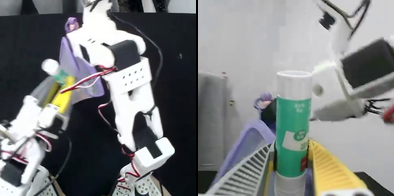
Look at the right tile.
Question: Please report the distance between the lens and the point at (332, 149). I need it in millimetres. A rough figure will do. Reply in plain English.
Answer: Estimated at 935mm.

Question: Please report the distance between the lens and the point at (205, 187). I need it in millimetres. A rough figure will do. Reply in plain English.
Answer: Estimated at 420mm.

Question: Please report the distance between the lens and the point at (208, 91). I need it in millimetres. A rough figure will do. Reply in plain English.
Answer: Estimated at 652mm.

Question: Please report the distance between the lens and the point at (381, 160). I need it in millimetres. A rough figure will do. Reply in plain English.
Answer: Estimated at 746mm.

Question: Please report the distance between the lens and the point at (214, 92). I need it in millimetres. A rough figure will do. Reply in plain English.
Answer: Estimated at 668mm.

